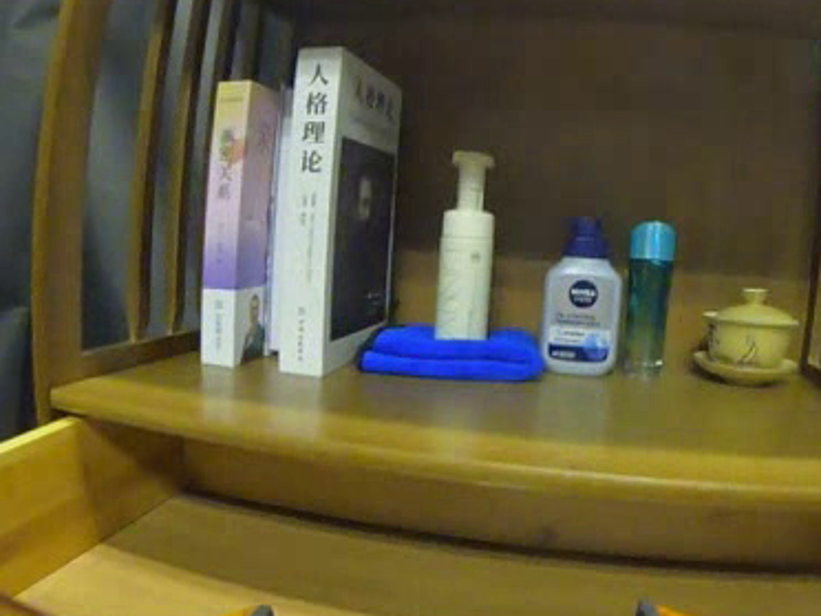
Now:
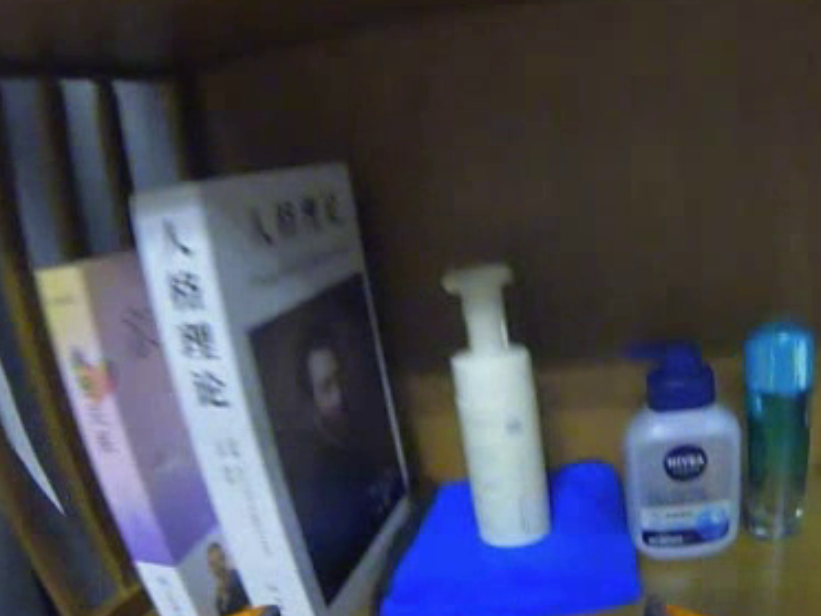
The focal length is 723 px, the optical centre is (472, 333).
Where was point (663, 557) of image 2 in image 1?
[560, 369]
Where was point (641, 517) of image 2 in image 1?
[549, 334]
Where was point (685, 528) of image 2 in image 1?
[577, 346]
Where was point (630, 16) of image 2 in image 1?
[600, 38]
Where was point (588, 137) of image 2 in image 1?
[557, 104]
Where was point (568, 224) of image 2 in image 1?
[533, 153]
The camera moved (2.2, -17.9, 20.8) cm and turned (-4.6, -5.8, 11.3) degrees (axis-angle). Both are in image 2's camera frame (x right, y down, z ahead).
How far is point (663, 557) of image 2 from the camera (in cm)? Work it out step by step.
In image 1: (560, 369)
Lens distortion: too large to triangulate
Depth by eye ≈ 35.7 cm
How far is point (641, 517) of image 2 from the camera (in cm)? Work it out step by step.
In image 1: (549, 334)
Lens distortion: too large to triangulate
Depth by eye ≈ 35.2 cm
